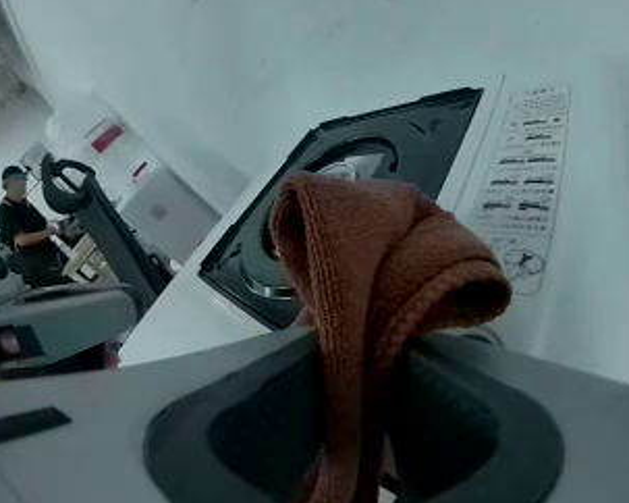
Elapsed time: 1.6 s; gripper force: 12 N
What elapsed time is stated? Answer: The stated elapsed time is 1.6 s.
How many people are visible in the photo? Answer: One person
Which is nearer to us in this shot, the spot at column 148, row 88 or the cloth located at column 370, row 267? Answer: the cloth located at column 370, row 267
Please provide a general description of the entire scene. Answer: A gripper is positioned in front of a large white surface with a dark, angular panel or opening that has a round fitting in it, and a reddish-brown textile is in the foreground. A printed label with small diagrams and text is on the white surface to the right. In the background on the left, a person in dark clothing and a cap is visible near other equipment.
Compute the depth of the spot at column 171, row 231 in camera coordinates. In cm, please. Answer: 141.2 centimetres
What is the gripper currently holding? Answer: A reddish-brown cloth
